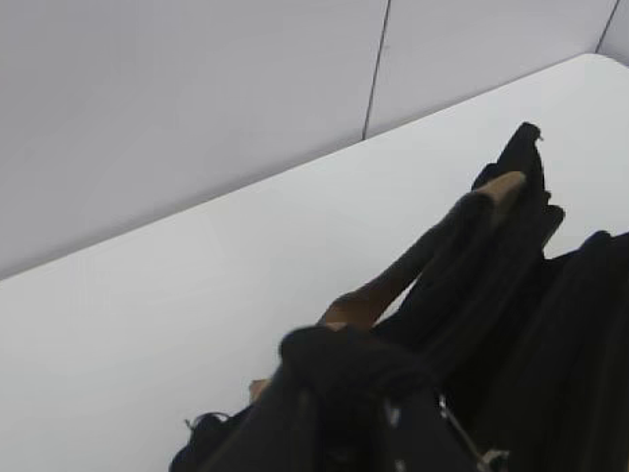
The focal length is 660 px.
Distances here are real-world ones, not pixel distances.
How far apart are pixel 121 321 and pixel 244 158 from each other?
0.166 metres

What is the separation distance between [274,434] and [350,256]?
0.400m

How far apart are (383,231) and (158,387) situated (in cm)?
20.4

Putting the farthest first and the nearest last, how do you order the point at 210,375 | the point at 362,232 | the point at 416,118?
the point at 416,118
the point at 362,232
the point at 210,375

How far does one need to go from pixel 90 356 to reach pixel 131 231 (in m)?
0.117

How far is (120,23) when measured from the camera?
396 mm

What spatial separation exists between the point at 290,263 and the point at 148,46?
175mm

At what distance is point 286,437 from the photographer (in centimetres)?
8.7

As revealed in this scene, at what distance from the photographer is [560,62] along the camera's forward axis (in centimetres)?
73.9

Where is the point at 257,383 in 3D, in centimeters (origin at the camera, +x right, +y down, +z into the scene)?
(-3.3, 8.7, 39.3)

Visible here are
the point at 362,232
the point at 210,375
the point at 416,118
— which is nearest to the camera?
the point at 210,375

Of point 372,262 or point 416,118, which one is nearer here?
point 372,262

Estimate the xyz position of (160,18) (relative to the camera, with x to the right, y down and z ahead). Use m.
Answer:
(-0.095, -0.135, 0.410)

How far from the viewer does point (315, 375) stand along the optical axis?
4.07 inches

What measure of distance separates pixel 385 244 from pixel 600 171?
22.3 cm

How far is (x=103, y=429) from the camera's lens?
1.247 feet

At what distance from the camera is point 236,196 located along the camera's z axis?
0.527 m

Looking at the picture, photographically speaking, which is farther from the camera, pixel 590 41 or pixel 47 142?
pixel 590 41

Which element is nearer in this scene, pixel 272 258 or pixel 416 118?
pixel 272 258

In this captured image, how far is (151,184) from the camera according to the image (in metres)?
0.487

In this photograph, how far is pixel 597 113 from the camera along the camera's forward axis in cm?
64.2

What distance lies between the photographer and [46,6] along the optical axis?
1.195 ft

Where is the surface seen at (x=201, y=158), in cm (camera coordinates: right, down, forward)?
(-8.6, -5.9, 50.2)
